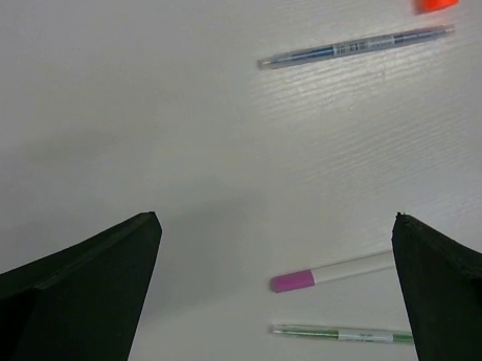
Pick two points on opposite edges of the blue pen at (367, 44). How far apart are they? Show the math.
Real span ≈ 15.7 cm
Endpoints: (258, 64), (453, 30)
Span in pixels = √((453 − 258)² + (64 − 30)²) = 198 px
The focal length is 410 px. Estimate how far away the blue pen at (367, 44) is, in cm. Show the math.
Depth = focal length × real span ÷ span in pixels = 410 × 15.7 ÷ 198 = 32.5 cm
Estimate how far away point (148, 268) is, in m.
0.143
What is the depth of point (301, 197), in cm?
31.3
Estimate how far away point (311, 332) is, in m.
0.328
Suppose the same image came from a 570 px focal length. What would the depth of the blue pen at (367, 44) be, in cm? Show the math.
Depth = focal length × real span ÷ span in pixels = 570 × 15.7 ÷ 198 = 45.2 cm
